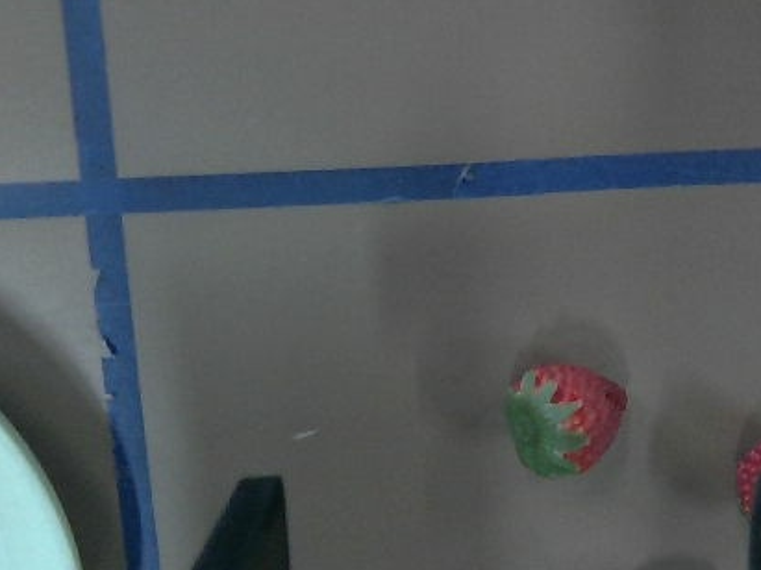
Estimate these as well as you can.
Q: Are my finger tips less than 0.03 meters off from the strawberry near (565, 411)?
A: No
